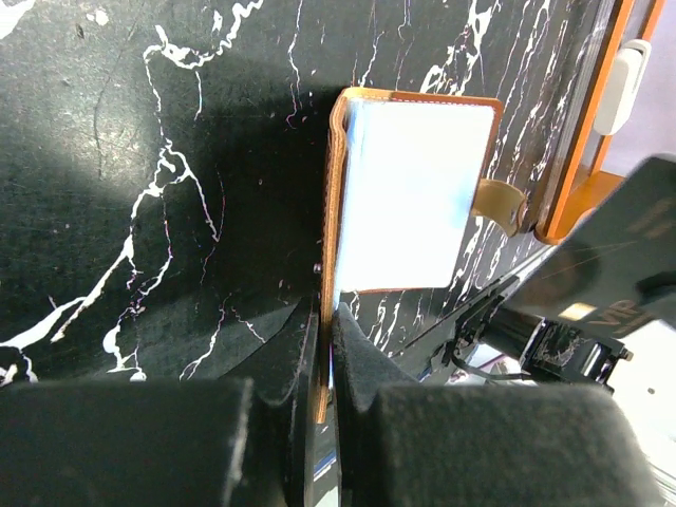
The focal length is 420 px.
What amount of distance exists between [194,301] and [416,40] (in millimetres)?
151

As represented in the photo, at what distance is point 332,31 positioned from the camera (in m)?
0.149

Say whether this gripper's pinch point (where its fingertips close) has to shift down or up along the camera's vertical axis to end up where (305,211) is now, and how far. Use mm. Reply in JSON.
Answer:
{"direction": "up", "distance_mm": 38}

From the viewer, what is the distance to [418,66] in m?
0.199

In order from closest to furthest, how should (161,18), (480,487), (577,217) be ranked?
1. (480,487)
2. (161,18)
3. (577,217)

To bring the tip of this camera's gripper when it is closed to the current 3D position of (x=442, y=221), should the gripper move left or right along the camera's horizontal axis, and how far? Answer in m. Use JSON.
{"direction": "right", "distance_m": 0.047}

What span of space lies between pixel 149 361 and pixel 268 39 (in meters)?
0.117

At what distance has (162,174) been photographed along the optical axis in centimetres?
12.2

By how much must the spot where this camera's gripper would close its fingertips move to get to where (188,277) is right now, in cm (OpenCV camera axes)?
(-4.8, -1.2, -0.3)

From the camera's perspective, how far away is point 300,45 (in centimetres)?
14.1

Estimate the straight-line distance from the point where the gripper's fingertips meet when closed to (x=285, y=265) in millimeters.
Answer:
43

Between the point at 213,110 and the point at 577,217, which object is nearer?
the point at 213,110

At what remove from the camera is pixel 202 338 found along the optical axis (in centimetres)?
16.4

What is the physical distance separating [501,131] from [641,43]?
285 millimetres

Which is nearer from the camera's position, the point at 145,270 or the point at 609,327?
the point at 145,270

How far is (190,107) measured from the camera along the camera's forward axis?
0.394 ft

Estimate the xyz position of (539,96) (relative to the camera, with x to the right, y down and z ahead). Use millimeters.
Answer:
(181, -138, 355)

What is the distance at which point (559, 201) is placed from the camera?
506 millimetres

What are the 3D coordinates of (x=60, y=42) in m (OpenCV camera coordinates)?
(-0.060, -0.048, 0.091)

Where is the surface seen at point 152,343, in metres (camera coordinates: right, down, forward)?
(-0.063, 0.031, 0.146)

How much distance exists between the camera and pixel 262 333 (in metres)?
0.192

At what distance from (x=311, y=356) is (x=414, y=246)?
8.6cm

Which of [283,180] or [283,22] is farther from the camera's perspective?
[283,180]

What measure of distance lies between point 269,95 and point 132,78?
47 mm

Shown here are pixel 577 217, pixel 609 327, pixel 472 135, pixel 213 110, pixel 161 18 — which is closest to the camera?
pixel 161 18

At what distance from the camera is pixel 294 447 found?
0.062 meters
